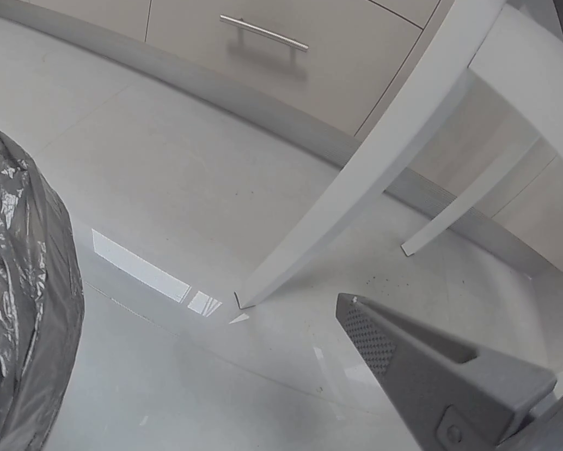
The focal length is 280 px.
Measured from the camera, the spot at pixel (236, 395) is 12.7 in away.
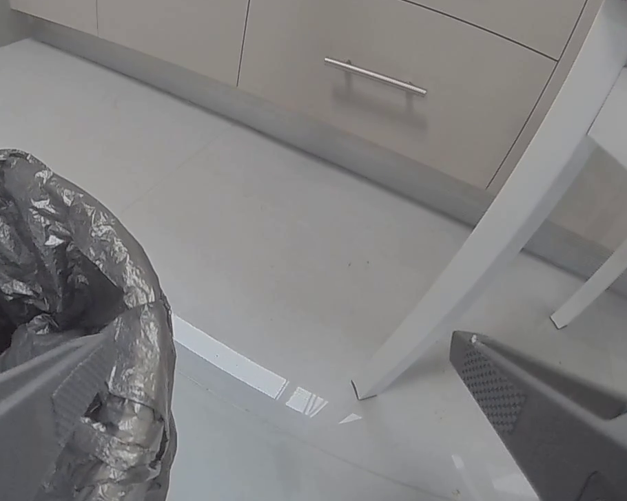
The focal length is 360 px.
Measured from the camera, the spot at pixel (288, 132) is 26.7 in away.
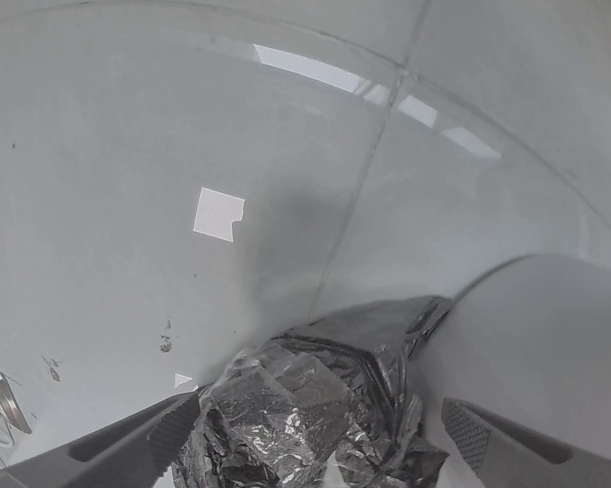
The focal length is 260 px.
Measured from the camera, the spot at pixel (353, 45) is 4.1 in away.
